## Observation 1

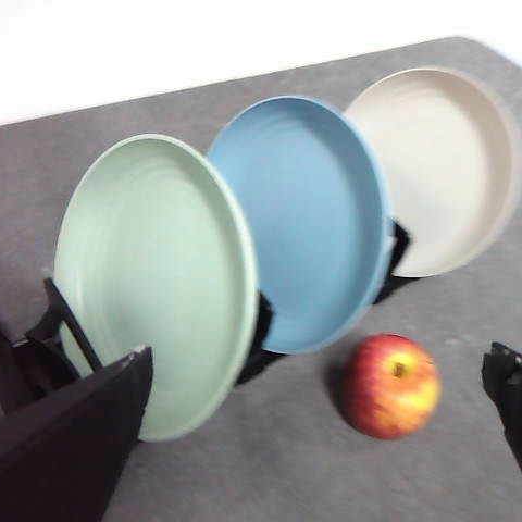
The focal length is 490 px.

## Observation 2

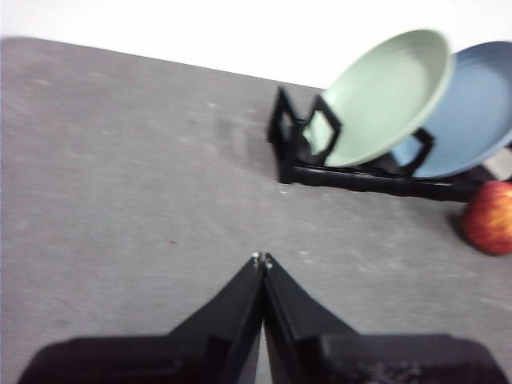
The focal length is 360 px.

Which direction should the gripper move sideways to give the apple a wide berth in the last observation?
Left
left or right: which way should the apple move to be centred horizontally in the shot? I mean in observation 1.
Left
